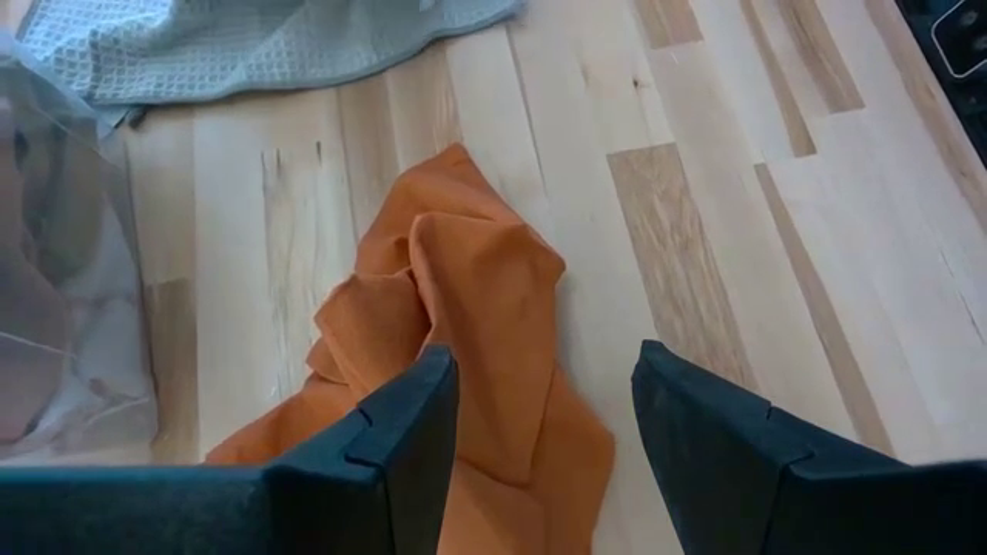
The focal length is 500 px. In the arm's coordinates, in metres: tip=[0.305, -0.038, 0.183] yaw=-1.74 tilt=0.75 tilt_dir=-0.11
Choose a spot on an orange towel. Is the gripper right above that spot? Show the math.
Orange towel: at (451, 285)
Where the gripper would land: (536, 432)
Gap right in the picture ≈ -0.036 m
Gap up in the picture ≈ 0.058 m
Picture right, in the arm's axes = (cos(yaw), sin(yaw)) = (cos(-1.74), sin(-1.74)) = (-0.168, -0.986)
Picture up, in the arm's axes = (-sin(yaw), cos(yaw)) = (0.986, -0.168)
Move = gap right × picture right + gap up × picture up = -0.036 × (-0.168, -0.986) + 0.058 × (0.986, -0.168) = (0.063, 0.026) m
Goal = tip + move = (0.305, -0.038) + (0.063, 0.026) = (0.368, -0.012) m
Distance to move = √(0.063² + 0.026²) = 0.068 m
Lined up (within 0.02 m)? 0.068 ≥ 0.02, so no
